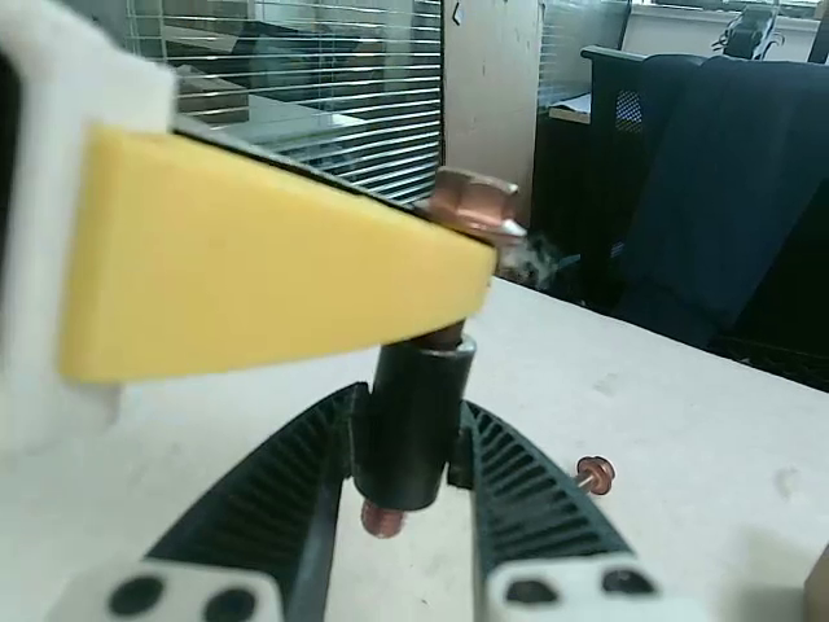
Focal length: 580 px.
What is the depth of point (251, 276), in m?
0.069
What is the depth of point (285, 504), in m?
0.094
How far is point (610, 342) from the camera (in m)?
0.449
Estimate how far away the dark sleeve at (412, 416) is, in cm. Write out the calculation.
Real size: about 2.3 cm
Edge pixels: (355, 404), (459, 426)
Apparent size = sqrt((459 - 355)^2 + (426 - 404)^2) = 106 px
Depth = focal length * real size / apparent size = 580 * 2.3 / 106 = 12.6 cm
